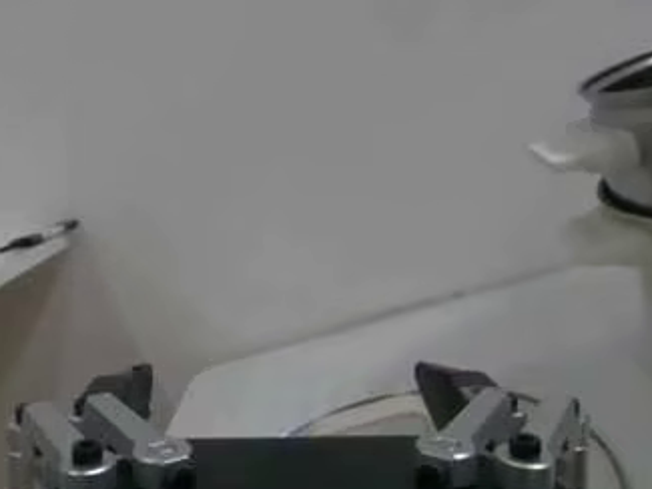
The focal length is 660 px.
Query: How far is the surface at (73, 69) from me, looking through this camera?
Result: 28.5 inches
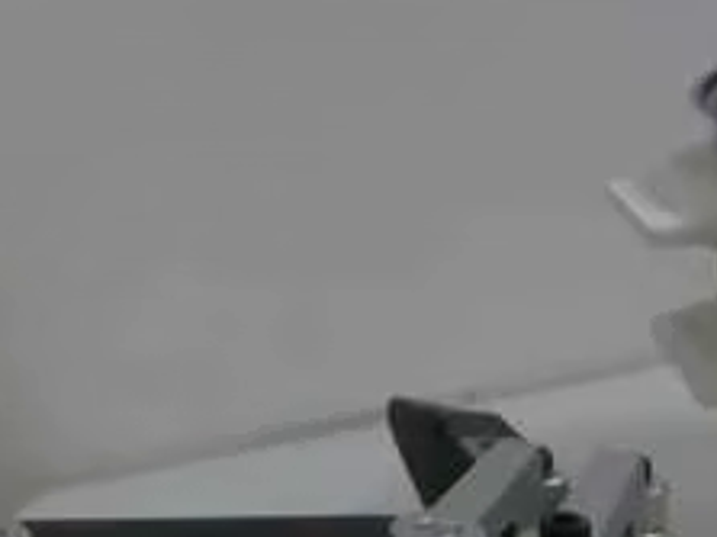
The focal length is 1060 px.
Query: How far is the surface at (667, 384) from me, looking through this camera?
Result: 28.7 inches
